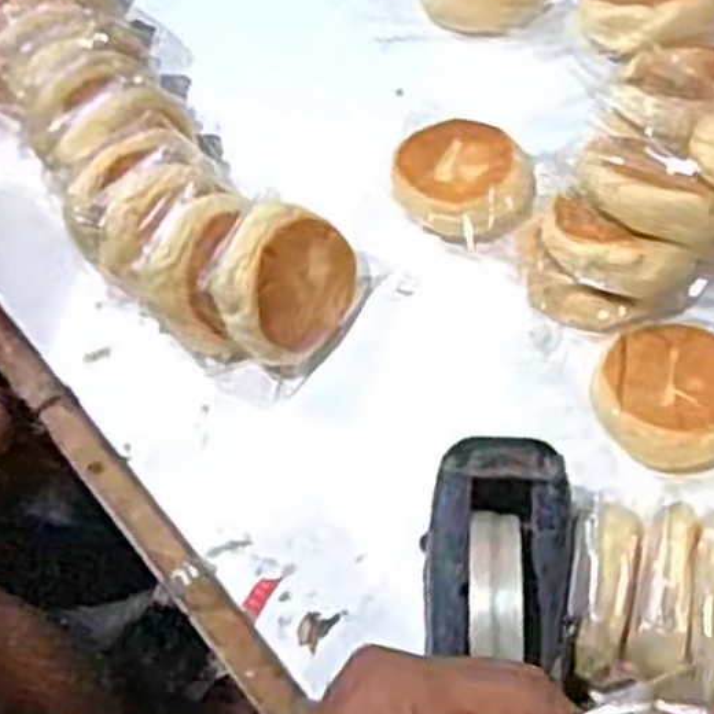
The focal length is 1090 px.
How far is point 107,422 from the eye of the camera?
72.2cm

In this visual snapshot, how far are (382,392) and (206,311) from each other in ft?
0.405

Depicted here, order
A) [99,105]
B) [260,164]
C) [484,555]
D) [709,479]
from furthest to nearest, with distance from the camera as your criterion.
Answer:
[260,164]
[99,105]
[709,479]
[484,555]

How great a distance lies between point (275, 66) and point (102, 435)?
1.049 feet

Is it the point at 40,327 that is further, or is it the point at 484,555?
the point at 40,327

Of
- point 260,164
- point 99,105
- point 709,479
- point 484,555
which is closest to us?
point 484,555

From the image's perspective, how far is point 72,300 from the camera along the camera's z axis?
77.2cm

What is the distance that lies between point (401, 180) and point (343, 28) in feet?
0.589

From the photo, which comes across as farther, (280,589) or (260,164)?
(260,164)

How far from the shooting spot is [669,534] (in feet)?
1.818

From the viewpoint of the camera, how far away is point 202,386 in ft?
2.399

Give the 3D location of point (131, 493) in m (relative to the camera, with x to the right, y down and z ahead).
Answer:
(-0.133, 0.081, 0.686)

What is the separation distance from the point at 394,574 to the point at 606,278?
22.1cm

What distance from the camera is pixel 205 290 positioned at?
677mm

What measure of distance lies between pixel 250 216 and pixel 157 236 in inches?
2.22

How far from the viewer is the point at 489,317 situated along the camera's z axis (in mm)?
722

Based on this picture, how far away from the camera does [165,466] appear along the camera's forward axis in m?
0.706

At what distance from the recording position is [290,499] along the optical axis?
691mm

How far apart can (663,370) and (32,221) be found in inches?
17.93

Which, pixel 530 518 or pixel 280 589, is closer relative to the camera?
pixel 530 518

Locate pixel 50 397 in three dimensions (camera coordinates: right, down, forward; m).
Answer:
(-0.191, 0.024, 0.727)

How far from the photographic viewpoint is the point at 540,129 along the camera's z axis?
2.568ft

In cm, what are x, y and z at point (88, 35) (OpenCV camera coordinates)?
(-17.9, -21.9, 76.0)
